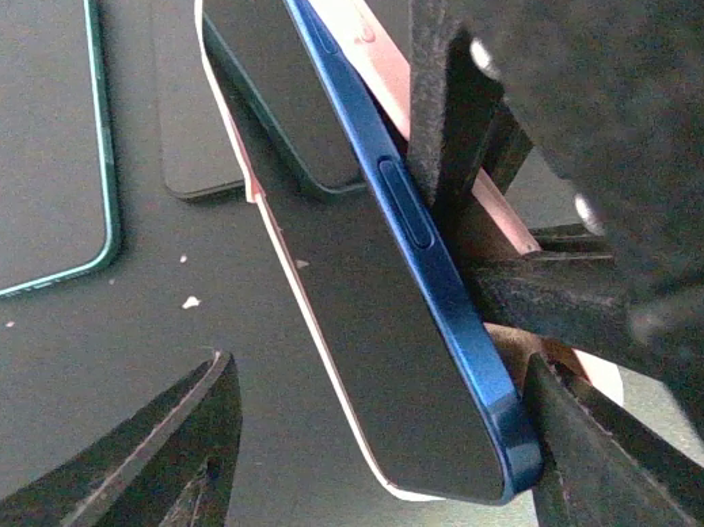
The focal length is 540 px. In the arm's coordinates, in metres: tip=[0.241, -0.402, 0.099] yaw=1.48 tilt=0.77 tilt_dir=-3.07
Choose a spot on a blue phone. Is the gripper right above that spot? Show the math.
Blue phone: at (513, 469)
Where the gripper would land: (392, 387)
Gap right in the image ≈ 0.022 m
Gap up in the image ≈ -0.011 m
Image right, in the arm's axes = (cos(yaw), sin(yaw)) = (cos(1.48), sin(1.48)) = (0.091, 0.996)
Image up, in the arm's axes = (-sin(yaw), cos(yaw)) = (-0.996, 0.091)
Move = gap right × image right + gap up × image up = 0.022 × (0.091, 0.996) + (-0.011) × (-0.996, 0.091) = (0.013, 0.021) m
Goal = tip + move = (0.241, -0.402) + (0.013, 0.021) = (0.254, -0.381) m
Length of the move = √(0.013² + 0.021²) = 0.025 m
Lined up (within 0.02 m)? 0.025 ≥ 0.02, so no
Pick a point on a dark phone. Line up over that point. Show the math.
Dark phone: at (37, 221)
Where the gripper would land: (392, 387)
Gap right in the image ≈ -0.157 m
Gap up in the image ≈ 0.061 m
Image right, in the arm's axes = (cos(yaw), sin(yaw)) = (cos(1.48), sin(1.48)) = (0.091, 0.996)
Image up, in the arm's axes = (-sin(yaw), cos(yaw)) = (-0.996, 0.091)
Move = gap right × image right + gap up × image up = -0.157 × (0.091, 0.996) + 0.061 × (-0.996, 0.091) = (-0.075, -0.151) m
Goal = tip + move = (0.241, -0.402) + (-0.075, -0.151) = (0.166, -0.553) m
Length of the move = √((-0.075)² + (-0.151)²) = 0.169 m
Lined up before the move (within 0.02 m)? 0.169 ≥ 0.02, so no
